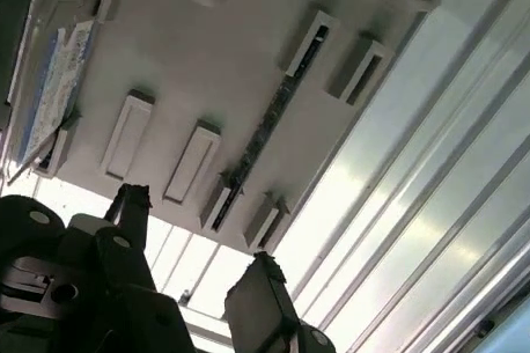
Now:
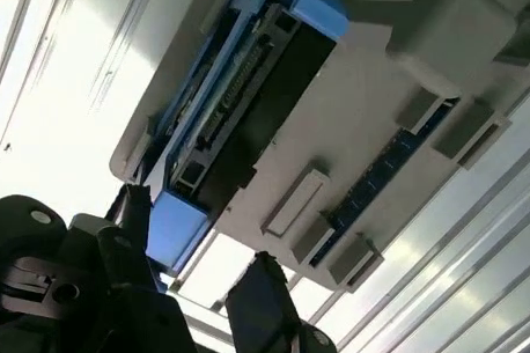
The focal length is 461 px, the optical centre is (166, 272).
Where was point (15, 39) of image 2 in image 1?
out of view
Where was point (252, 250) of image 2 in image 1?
[162, 221]
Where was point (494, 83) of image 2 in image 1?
[376, 13]
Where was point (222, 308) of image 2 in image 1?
hidden
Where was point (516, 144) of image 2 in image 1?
[421, 78]
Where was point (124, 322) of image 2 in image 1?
on the gripper
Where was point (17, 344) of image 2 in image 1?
[26, 349]
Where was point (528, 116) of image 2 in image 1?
[426, 46]
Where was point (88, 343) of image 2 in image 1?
on the gripper
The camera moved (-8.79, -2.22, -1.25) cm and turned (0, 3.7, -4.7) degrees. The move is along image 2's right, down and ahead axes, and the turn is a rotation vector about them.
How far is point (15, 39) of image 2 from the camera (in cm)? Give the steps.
Match in image 1: out of view, so can't triangulate
Depth: about 27.8 cm
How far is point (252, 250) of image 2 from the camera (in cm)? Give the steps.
Match in image 1: (162, 221)
Lens distortion: small
With the camera's turn undone = (162, 221) rotated by (0, -3.7, 4.7) degrees = (136, 220)
Parallax in x = 136 - 252 = -116 px
Pixels from centre = 136 - 166 = -30 px
Depth = (focal length * move right - pixels from centre * move ahead) / parallax = (461 * (-8.79) - (-30) * (-1.25)) / (-116) = (-4052.19 - 37.5) / (-116) = -4089.69 / (-116) = 35.3 cm
